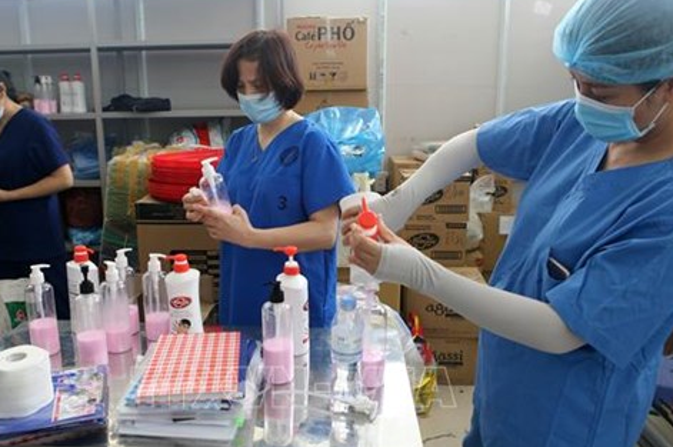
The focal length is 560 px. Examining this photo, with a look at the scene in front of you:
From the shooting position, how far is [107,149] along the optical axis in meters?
3.40

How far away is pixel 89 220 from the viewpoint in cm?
325

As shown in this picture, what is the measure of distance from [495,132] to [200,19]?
2.78m

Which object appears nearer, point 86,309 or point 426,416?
point 86,309

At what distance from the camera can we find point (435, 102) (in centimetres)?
369

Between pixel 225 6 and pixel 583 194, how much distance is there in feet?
10.0

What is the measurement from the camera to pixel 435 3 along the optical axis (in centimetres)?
358

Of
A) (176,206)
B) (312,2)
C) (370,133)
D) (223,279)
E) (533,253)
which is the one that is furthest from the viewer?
(312,2)

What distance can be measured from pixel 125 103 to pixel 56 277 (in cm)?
132

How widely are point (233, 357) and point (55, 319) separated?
530 mm

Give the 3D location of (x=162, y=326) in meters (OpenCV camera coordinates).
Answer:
(-0.44, 0.26, 1.38)

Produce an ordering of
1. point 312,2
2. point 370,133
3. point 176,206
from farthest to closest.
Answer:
point 312,2, point 370,133, point 176,206

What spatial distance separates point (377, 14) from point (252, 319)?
8.63 feet

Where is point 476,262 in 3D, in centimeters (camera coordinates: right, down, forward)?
(78, 22, 321)

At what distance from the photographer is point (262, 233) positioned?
4.77 ft

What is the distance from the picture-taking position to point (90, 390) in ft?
3.48

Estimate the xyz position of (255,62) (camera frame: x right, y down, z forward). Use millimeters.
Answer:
(-225, -444, 1504)

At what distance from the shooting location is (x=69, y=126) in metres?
3.59

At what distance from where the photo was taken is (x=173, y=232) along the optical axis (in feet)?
8.06

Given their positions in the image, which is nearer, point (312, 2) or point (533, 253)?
point (533, 253)

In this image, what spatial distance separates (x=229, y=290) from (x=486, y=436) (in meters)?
0.79

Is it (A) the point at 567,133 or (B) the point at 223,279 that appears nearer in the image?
(A) the point at 567,133

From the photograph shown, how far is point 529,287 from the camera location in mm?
1084
